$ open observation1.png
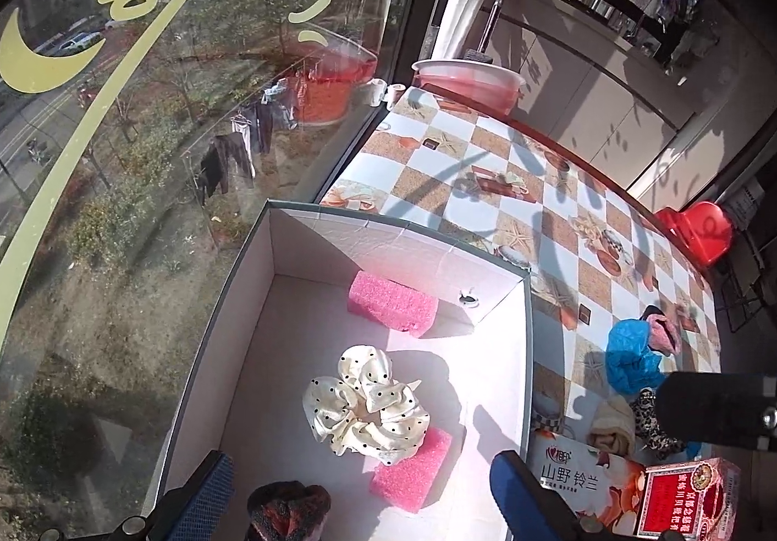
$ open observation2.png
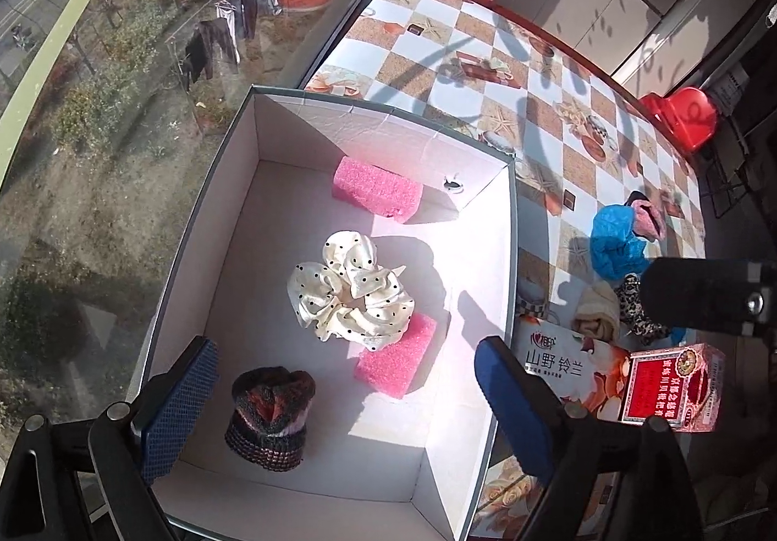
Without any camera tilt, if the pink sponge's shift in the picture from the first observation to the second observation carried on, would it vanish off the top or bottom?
top
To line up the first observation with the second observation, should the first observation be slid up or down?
up
